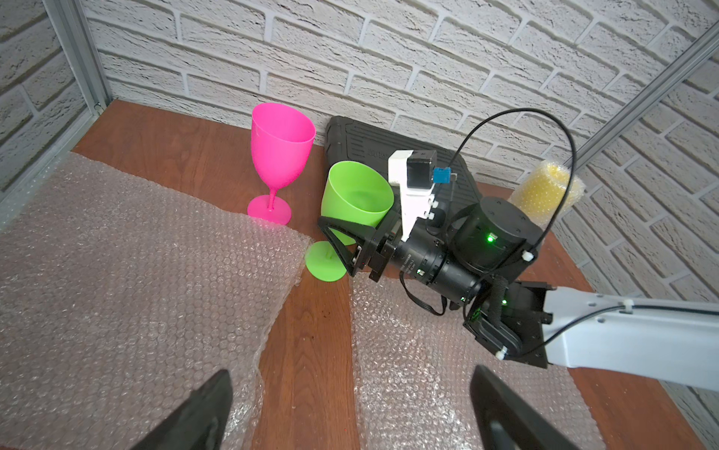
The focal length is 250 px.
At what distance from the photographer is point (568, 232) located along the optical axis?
754 mm

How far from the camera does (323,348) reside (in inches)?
12.97

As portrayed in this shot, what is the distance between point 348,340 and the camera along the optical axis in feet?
1.133

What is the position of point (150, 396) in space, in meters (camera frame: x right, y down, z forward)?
(-0.202, 0.154, 0.248)

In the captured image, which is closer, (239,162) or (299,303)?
(299,303)

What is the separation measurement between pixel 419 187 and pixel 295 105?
0.412m

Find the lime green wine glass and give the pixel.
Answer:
(356, 199)

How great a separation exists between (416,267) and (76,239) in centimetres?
41.4

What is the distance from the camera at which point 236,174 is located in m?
0.455

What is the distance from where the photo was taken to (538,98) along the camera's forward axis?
0.615 meters

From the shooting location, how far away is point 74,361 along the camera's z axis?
245 millimetres

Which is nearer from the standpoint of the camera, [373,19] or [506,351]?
[506,351]

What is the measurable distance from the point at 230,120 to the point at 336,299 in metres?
0.461

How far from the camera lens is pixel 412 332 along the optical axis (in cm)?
38.2

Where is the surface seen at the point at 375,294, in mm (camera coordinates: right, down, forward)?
(32, 96, 400)

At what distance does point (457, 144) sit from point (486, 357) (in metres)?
0.503

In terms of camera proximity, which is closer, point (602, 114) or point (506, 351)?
point (506, 351)

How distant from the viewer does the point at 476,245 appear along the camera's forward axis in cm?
25.8
